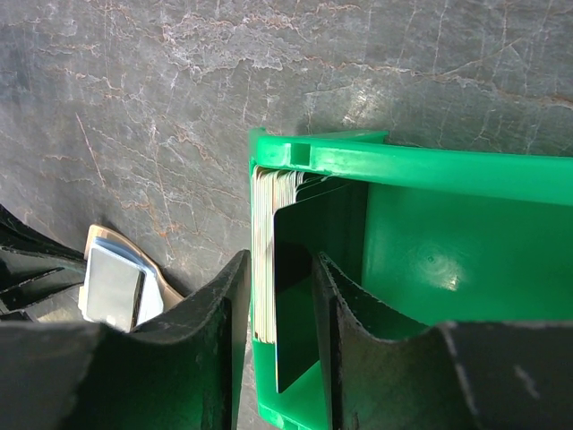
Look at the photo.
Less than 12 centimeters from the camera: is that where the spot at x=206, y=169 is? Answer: no
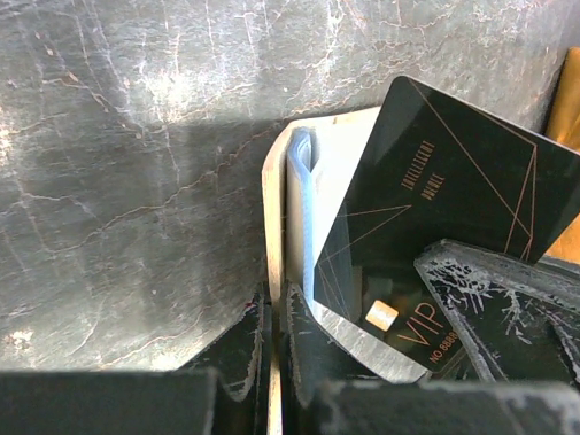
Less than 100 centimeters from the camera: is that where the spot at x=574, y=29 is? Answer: yes
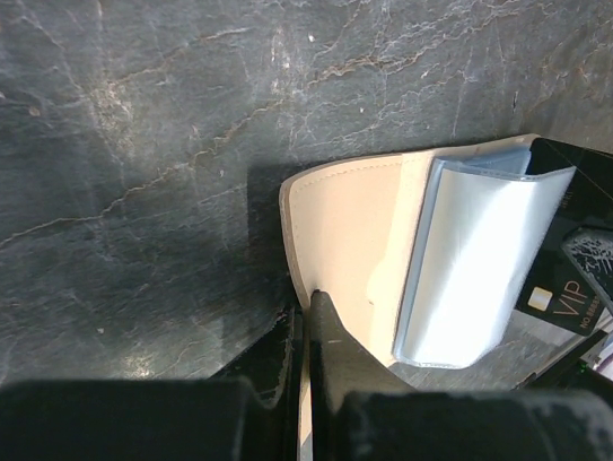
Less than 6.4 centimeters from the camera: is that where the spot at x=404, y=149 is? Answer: no
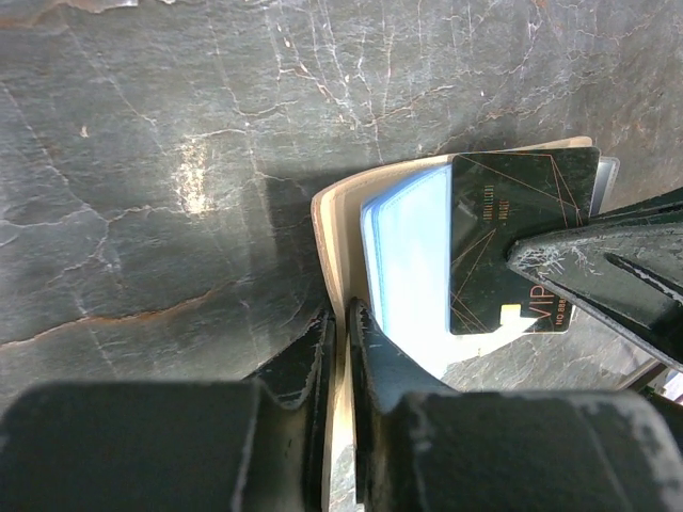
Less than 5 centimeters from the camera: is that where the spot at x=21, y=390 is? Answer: no
